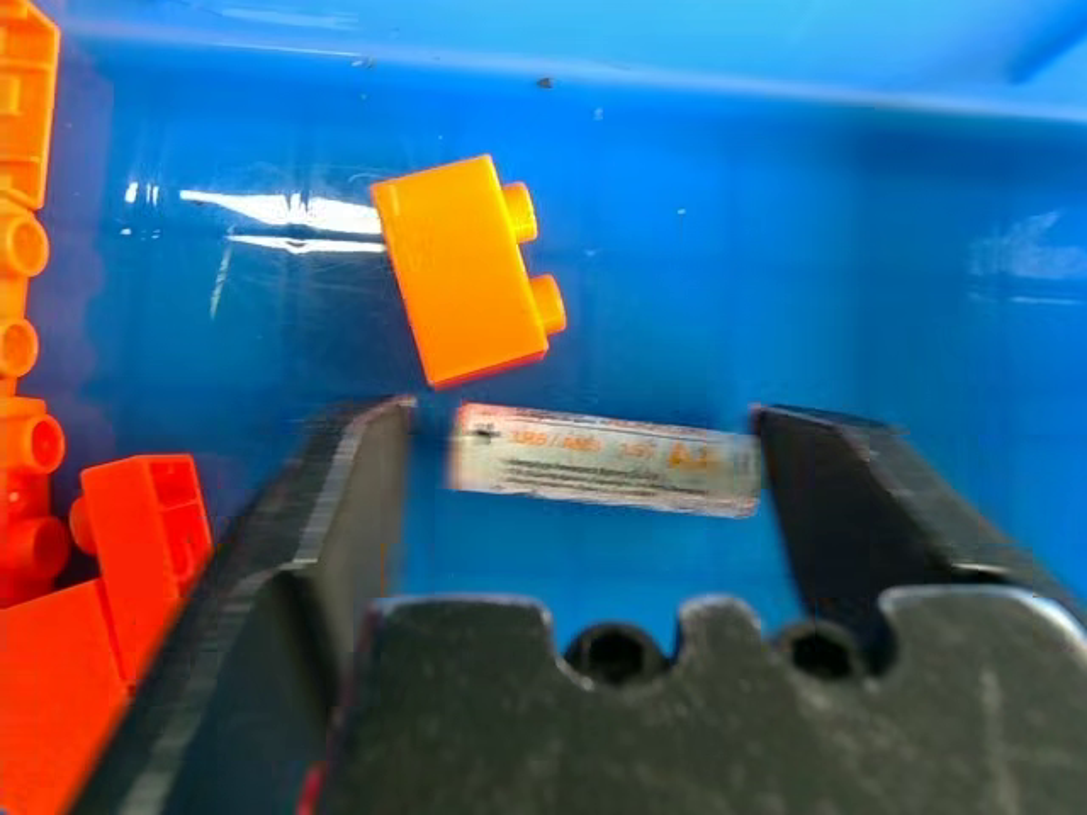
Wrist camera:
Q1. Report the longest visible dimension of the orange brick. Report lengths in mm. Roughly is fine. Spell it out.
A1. Thirty-one millimetres

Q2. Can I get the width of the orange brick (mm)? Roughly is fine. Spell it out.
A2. Eighteen millimetres

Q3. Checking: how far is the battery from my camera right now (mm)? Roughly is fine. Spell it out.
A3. One hundred three millimetres

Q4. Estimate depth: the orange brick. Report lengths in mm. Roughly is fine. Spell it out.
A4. Ninety-seven millimetres

